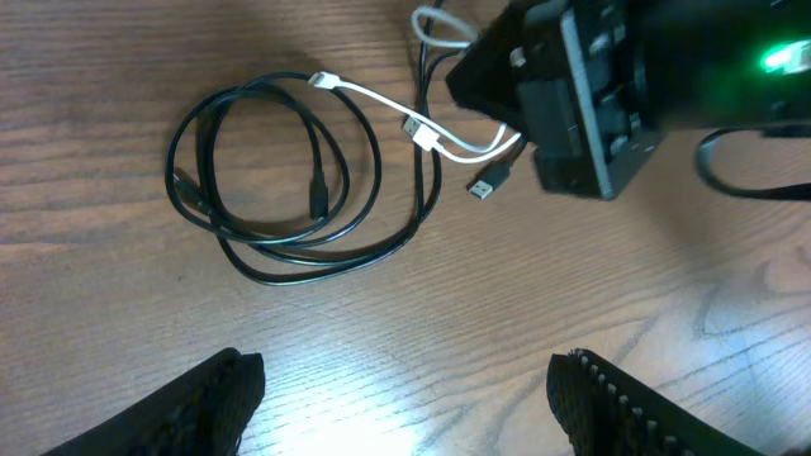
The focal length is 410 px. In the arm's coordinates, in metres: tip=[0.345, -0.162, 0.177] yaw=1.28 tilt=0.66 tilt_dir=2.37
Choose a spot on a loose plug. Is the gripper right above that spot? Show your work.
Loose plug: at (483, 188)
Where the gripper would land: (310, 310)
Gap right in the image: about 0.121 m
Gap up in the image: about 0.090 m
Image right, in the arm's axes = (cos(yaw), sin(yaw)) = (cos(1.28), sin(1.28)) = (0.287, 0.958)
Image up, in the arm's axes = (-sin(yaw), cos(yaw)) = (-0.958, 0.287)
Move = gap right * image right + gap up * image up = 0.121 * (0.287, 0.958) + 0.090 * (-0.958, 0.287) = (-0.051, 0.142) m
New position = tip + move = (0.345, -0.162) + (-0.051, 0.142) = (0.294, -0.020) m
Length of the move = sqrt((-0.051)^2 + 0.142^2) = 0.151 m
Lined up (within 0.02 m)? 0.151 >= 0.02, so no
